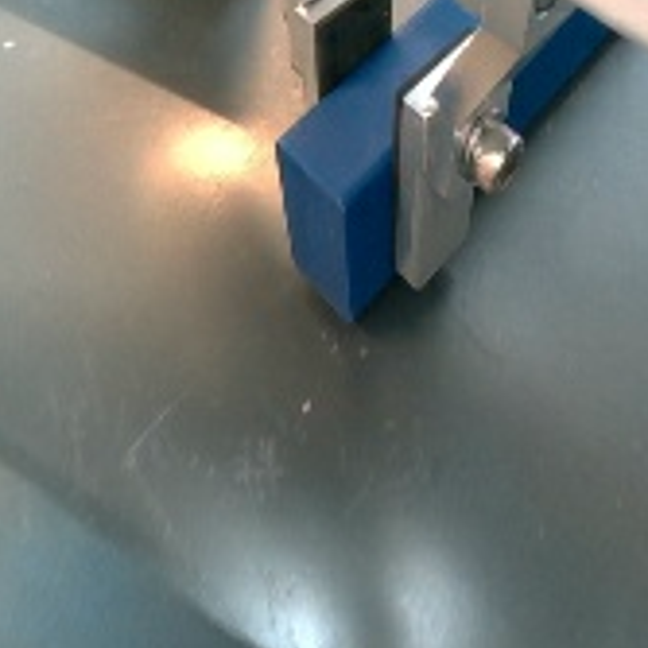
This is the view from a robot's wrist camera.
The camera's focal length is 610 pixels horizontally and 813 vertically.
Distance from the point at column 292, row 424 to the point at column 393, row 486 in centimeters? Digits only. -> 2.5
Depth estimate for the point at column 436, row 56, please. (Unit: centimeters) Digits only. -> 14.1
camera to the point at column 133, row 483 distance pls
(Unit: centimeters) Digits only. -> 13.7
